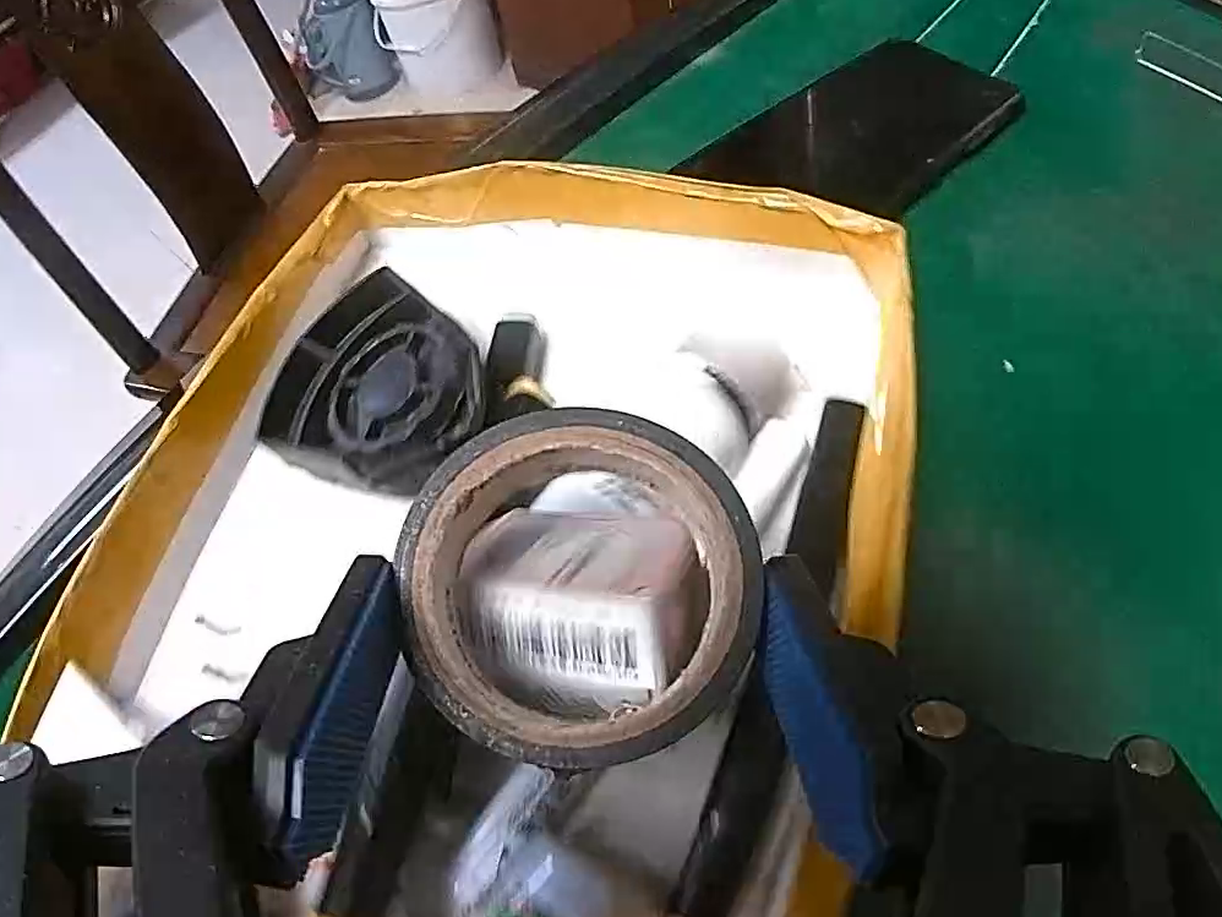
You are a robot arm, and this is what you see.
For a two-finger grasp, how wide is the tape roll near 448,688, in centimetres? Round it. 6 centimetres
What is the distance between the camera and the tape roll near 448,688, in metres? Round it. 0.10 metres
